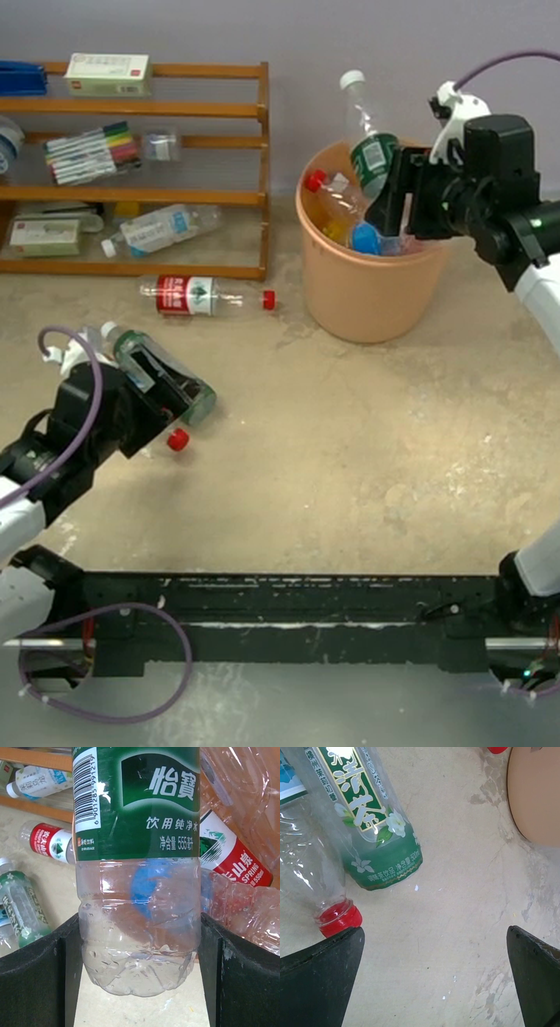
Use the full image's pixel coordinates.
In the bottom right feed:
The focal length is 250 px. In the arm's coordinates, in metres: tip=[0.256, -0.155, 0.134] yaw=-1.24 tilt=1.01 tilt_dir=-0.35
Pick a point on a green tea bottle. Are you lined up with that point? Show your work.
Green tea bottle: pixel (371, 817)
Going straight down, the gripper lands at: (344, 903)
Gap right in the picture: about -0.005 m, ignoring height (the point only appears right of the landing spot because of the viewpoint)
Gap up in the picture: about 0.072 m
Picture right, in the arm's axes = (cos(yaw), sin(yaw)) = (cos(-1.24), sin(-1.24)) = (0.325, -0.946)
Picture up, in the arm's axes = (-sin(yaw), cos(yaw)) = (0.946, 0.325)
Move = gap right * picture right + gap up * picture up = -0.005 * (0.325, -0.946) + 0.072 * (0.946, 0.325) = (0.066, 0.028) m
Goal = tip + move = (0.256, -0.155) + (0.066, 0.028) = (0.322, -0.127) m
Distance to move = sqrt(0.066^2 + 0.028^2) = 0.072 m
Lined up (within 0.02 m)? 0.072 >= 0.02, so no
